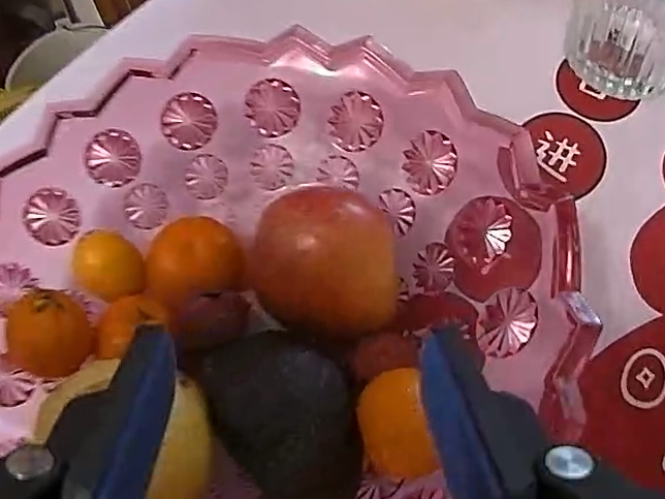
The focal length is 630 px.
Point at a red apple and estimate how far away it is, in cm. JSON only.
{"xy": [323, 258], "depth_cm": 24.4}
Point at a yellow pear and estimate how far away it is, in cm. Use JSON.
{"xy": [182, 447], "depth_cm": 20.0}
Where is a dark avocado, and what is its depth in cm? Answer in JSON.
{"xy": [285, 422], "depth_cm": 21.1}
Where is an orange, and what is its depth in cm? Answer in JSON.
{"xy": [393, 422], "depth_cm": 20.1}
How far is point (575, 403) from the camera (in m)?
0.189
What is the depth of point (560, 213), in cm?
22.9
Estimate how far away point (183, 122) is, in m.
0.316
